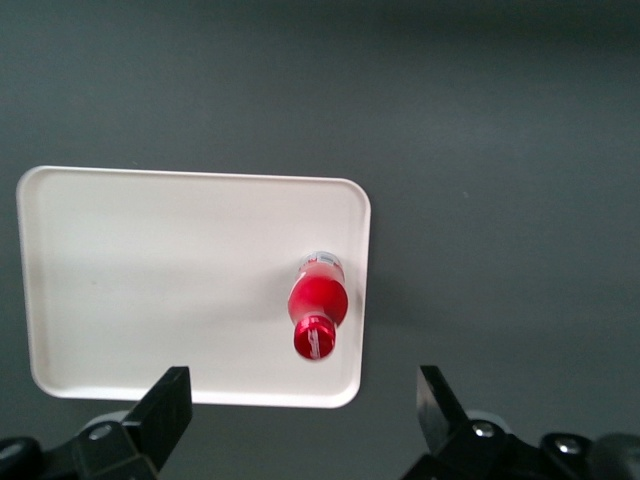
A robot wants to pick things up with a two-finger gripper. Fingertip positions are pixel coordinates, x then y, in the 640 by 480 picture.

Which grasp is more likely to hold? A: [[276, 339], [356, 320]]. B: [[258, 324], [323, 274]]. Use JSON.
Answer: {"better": "A", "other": "slips"}

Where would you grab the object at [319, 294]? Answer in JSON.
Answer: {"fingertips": [[283, 298], [357, 329]]}

